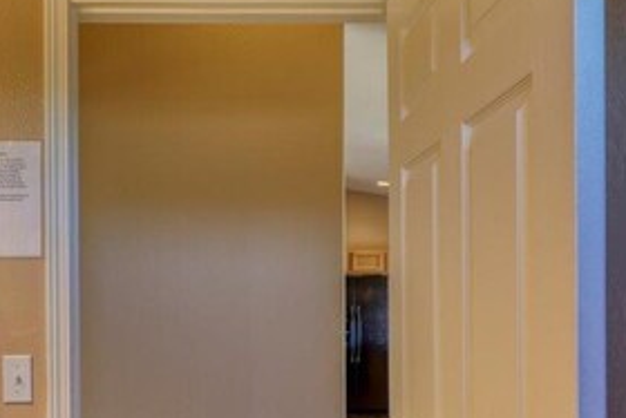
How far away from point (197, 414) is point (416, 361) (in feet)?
4.12

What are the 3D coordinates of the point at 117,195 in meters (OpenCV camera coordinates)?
(-0.77, -0.05, 2.33)

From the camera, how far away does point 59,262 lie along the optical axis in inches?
54.2

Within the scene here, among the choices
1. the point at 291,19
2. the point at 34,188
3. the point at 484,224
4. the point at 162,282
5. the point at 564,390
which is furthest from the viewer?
the point at 162,282

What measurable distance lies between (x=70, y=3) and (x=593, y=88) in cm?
117

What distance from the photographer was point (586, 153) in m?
0.85

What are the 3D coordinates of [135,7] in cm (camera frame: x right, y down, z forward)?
(-45, -49, 154)

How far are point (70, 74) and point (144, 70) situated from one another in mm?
979

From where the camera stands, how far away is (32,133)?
1417 millimetres

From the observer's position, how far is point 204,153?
2441mm

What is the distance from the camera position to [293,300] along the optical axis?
2.43 meters

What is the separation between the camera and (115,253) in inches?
90.8

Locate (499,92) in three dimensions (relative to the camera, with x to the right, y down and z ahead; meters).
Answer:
(0.27, -0.17, 1.06)

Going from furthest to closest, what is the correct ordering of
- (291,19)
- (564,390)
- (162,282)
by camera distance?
1. (162,282)
2. (291,19)
3. (564,390)

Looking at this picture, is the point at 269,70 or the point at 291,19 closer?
the point at 291,19

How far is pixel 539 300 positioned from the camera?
35.6 inches

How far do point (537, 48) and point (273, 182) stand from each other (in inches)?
63.0

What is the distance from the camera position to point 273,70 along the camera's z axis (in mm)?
2543

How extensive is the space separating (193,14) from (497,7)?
2.55ft

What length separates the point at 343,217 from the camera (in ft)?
8.31

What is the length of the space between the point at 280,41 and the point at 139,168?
0.75 metres

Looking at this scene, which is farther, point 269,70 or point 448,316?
point 269,70

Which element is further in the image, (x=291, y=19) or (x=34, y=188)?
(x=291, y=19)
